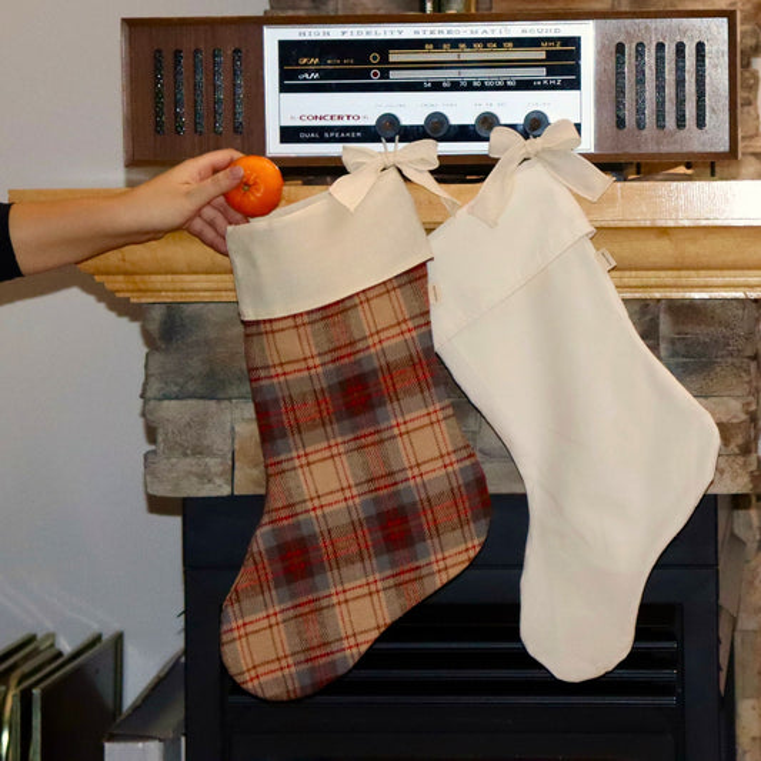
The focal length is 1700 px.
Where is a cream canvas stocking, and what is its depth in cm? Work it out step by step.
Pixel: (566, 400)
Opposite edges: (506, 130), (626, 653)
Apparent span = √((626 - 506)² + (653 - 130)²) = 537 px
True span ≈ 55.0 cm
Distance from the camera = focal length × true span / apparent span = 1700 × 55.0 / 537 = 174.1 cm
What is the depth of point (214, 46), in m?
1.714
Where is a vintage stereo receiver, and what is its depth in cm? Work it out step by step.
Pixel: (433, 83)
Opposite edges: (124, 87), (737, 79)
Apparent span = √((737 - 124)² + (87 - 79)²) = 613 px
True span ≈ 61.7 cm
Distance from the camera = focal length × true span / apparent span = 1700 × 61.7 / 613 = 171.1 cm
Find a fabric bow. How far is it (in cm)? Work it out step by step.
Pixel: (546, 156)
Opposite edges: (469, 206), (580, 156)
Apparent span = √((580 - 469)² + (206 - 156)²) = 122 px
True span ≈ 12.2 cm
Distance from the camera = focal length × true span / apparent span = 1700 × 12.2 / 122 = 170.0 cm
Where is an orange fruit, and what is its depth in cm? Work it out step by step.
Pixel: (256, 186)
Opposite edges: (249, 216), (263, 156)
Apparent span = √((263 - 249)² + (216 - 156)²) = 62 px
True span ≈ 6.0 cm
Distance from the camera = focal length × true span / apparent span = 1700 × 6.0 / 62 = 164.5 cm
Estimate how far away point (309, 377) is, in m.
1.737
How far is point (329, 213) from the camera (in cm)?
171.3
